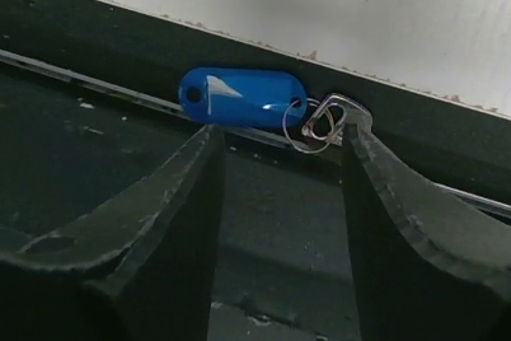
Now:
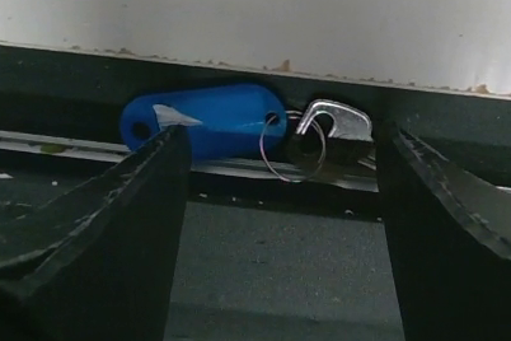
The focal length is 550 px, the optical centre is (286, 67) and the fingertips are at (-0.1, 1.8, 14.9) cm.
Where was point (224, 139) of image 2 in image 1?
[256, 112]
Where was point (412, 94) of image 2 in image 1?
[402, 93]
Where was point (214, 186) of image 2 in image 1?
[242, 143]
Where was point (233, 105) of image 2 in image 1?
[268, 86]
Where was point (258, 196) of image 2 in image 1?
[274, 157]
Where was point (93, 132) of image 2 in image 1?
[157, 90]
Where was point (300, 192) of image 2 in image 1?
[307, 160]
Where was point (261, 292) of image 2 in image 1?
[263, 237]
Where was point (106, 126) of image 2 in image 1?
[168, 86]
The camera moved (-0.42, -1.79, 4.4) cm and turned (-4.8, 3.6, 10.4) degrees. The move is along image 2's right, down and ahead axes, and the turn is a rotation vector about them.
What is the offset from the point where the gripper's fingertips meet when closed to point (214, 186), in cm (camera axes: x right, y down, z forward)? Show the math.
Match in image 1: (242, 143)
Lens distortion: small
Corrected for the turn = (242, 143) rotated by (4.8, -3.6, -10.4) degrees = (218, 107)
Parallax in y = 107 - 186 = -79 px
Pixels from centre = 107 - 67 = 40 px
Depth = (focal length · move down - pixels from centre · move ahead) / parallax = (550 · (-1.79) - 40 · 4.4) / (-79) = (-984.5 - 176) / (-79) = -1160.5 / (-79) = 14.7 cm
Right of the camera = (x - centre x) · depth / focal length = (214 - 286) · 14.7 / 550 = -1.9 cm
Down from the camera = (y - centre y) · depth / focal length = (186 - 67) · 14.7 / 550 = 3.2 cm
From the fingertips = (right, down, depth) - fingertips = (-1.9, 3.2, 14.7) - (-0.1, 1.8, 14.9) = (-1.8, 1.4, -0.2) cm
If I closed now, would that point be between the fingertips? yes
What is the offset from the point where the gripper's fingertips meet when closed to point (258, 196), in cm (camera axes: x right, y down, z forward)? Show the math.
Match in image 1: (274, 157)
Lens distortion: small
Corrected for the turn = (274, 157) rotated by (4.8, -3.6, -10.4) degrees = (252, 114)
Parallax in y = 114 - 196 = -82 px
Pixels from centre = 114 - 67 = 47 px
Depth = (focal length · move down - pixels from centre · move ahead) / parallax = (550 · (-1.79) - 47 · 4.4) / (-82) = (-984.5 - 206.8) / (-82) = -1191.3 / (-82) = 14.5 cm
Right of the camera = (x - centre x) · depth / focal length = (258 - 286) · 14.5 / 550 = -0.7 cm
Down from the camera = (y - centre y) · depth / focal length = (196 - 67) · 14.5 / 550 = 3.4 cm
From the fingertips = (right, down, depth) - fingertips = (-0.7, 3.4, 14.5) - (-0.1, 1.8, 14.9) = (-0.6, 1.6, -0.4) cm
If I closed now, would that point be between the fingertips? yes
